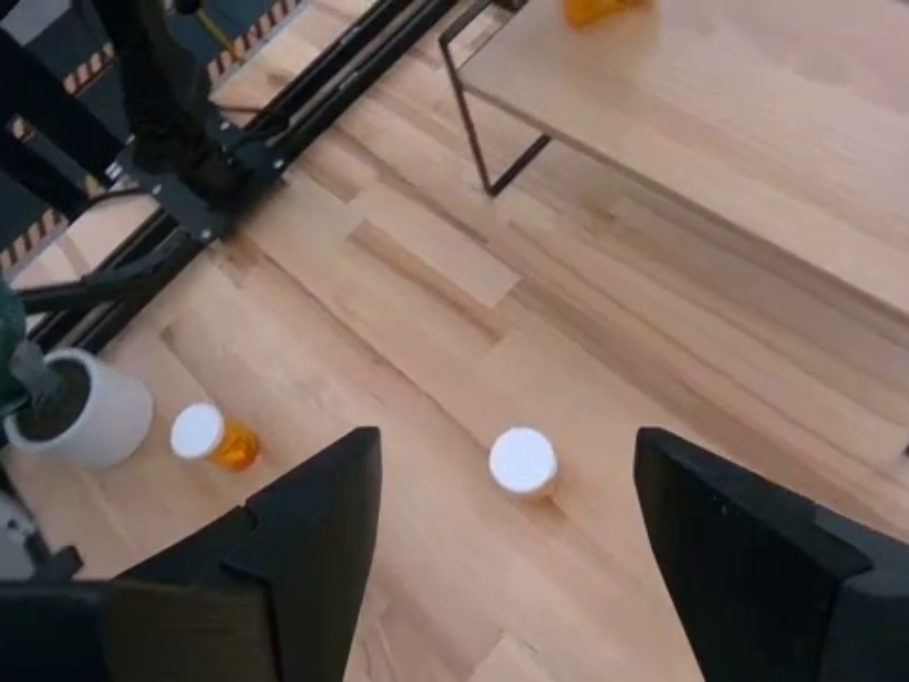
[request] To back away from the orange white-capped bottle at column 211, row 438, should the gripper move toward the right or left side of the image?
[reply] right
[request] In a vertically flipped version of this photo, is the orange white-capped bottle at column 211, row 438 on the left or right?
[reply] left
